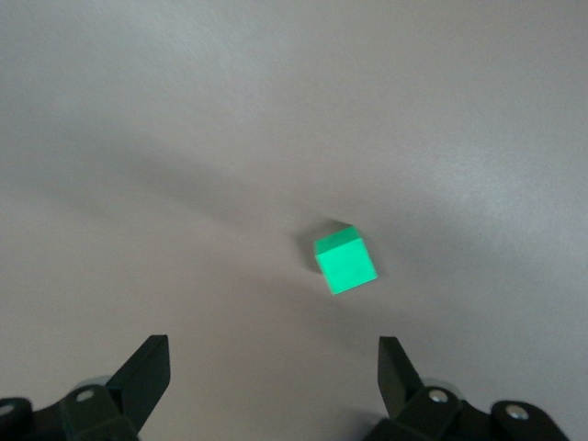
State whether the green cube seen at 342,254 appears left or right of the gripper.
From what I can see, right.
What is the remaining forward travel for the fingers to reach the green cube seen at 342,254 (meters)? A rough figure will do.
Approximately 0.09 meters.
